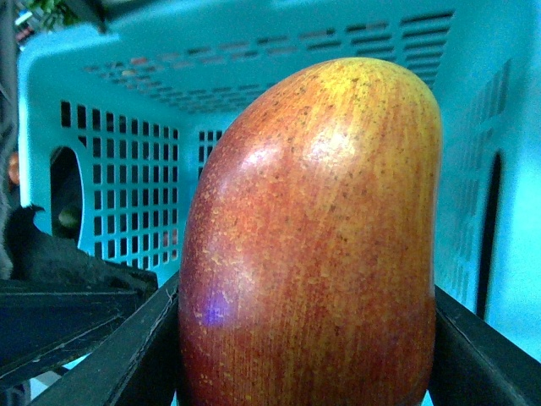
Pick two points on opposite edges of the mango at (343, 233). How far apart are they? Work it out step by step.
Real size ≈ 5.3 cm
Edge pixels: (187, 228), (434, 237)
Apparent size = √((434 − 187)² + (237 − 228)²) = 247 px
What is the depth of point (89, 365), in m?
0.063
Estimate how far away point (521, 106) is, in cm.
14.3
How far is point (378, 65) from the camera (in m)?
0.073
